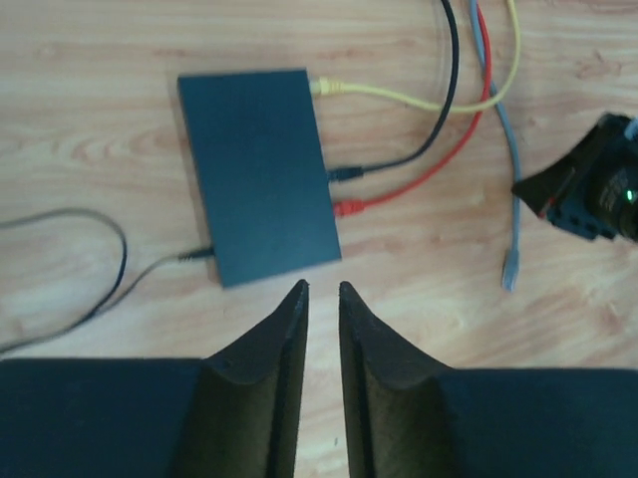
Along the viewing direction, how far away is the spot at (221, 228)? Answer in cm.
Approximately 28.7cm.
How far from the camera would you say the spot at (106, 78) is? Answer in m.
Close to 0.279m.
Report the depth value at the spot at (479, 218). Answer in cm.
The camera is 40.8cm from the spot at (479, 218).
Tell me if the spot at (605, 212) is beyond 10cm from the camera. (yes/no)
yes
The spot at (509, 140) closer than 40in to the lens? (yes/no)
yes
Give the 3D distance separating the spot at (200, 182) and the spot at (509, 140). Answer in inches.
~12.9in
